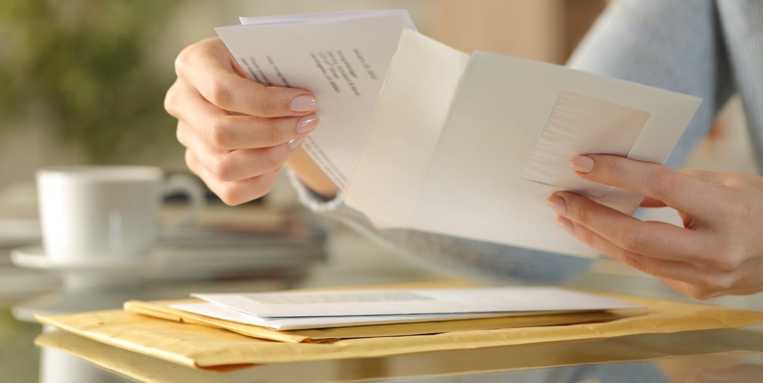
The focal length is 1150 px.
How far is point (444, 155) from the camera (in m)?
0.60
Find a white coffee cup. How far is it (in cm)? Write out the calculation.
Location: (107, 211)
Edge pixels: (41, 220), (203, 196)
Span in the image = sqrt((203 - 41)^2 + (220 - 196)^2) = 164 px
Real span ≈ 11.3 cm
Depth = focal length * real span / span in the image = 1150 * 11.3 / 164 = 79.2 cm
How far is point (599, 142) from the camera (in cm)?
56.2
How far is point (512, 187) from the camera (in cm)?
60.4
